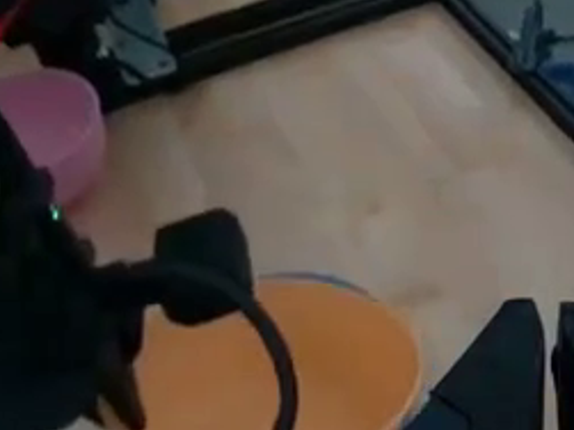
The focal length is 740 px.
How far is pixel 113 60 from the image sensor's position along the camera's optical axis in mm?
769

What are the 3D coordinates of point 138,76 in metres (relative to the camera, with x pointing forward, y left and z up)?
(0.763, 0.136, 0.133)

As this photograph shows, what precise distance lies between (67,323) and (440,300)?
0.292 m

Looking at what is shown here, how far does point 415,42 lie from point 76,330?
0.526 m

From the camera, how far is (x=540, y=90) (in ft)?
2.127

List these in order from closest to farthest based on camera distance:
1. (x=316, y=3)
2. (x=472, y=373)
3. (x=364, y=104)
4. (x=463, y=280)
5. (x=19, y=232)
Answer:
(x=472, y=373), (x=19, y=232), (x=463, y=280), (x=364, y=104), (x=316, y=3)

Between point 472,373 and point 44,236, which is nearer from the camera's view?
point 472,373

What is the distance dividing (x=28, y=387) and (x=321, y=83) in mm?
489

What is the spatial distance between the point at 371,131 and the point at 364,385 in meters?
0.311

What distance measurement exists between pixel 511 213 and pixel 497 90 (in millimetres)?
157

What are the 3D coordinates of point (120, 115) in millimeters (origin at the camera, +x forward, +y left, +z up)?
(761, 152, 95)

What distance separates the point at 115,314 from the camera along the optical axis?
37.2cm

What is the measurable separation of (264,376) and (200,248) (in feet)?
0.379

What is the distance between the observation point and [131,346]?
1.244 ft

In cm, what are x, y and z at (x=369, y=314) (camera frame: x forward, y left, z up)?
(42.3, -4.7, -5.6)

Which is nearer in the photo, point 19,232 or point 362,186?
point 19,232

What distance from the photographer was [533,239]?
555mm

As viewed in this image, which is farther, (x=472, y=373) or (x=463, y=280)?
(x=463, y=280)

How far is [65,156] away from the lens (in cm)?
62.1

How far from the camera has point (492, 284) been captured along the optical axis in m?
0.537

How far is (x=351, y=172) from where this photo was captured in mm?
647

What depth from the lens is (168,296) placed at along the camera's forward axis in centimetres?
35.9

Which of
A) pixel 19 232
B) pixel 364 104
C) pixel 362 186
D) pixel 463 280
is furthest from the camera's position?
pixel 364 104
